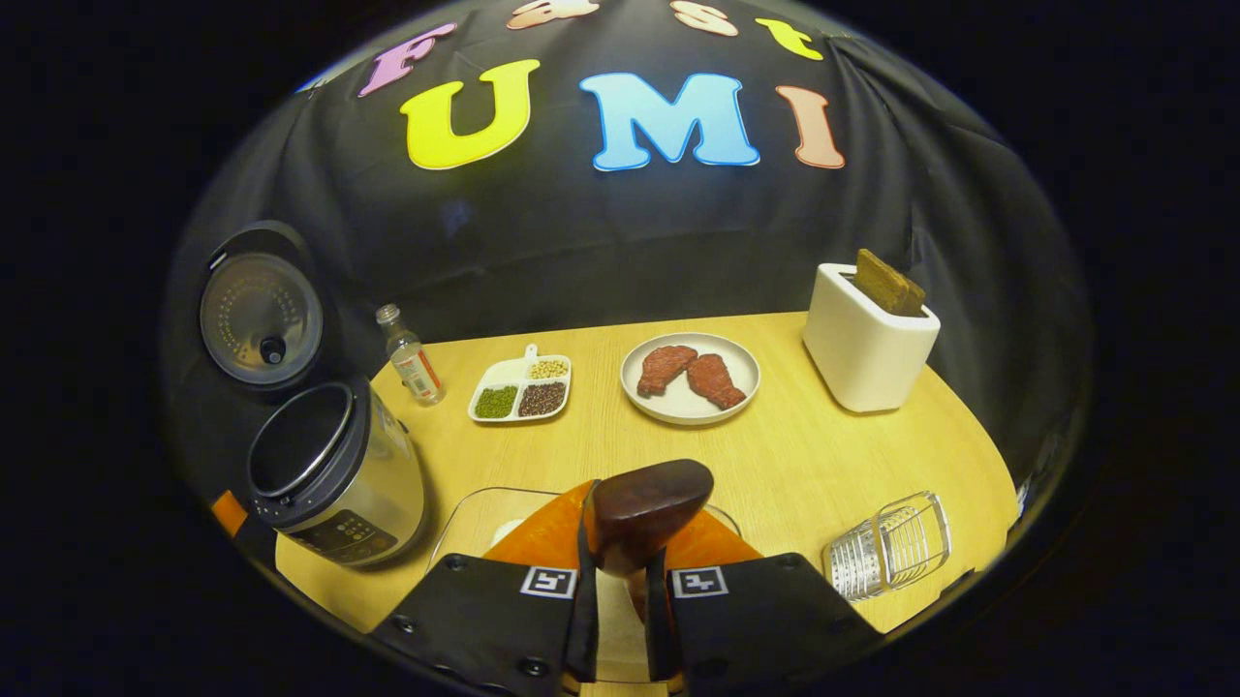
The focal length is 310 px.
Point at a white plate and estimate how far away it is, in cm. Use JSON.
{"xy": [682, 408], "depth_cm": 42.8}
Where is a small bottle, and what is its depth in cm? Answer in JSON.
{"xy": [407, 354], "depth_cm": 42.4}
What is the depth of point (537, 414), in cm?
43.3
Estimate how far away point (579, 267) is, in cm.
66.8
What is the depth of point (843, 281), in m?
0.37
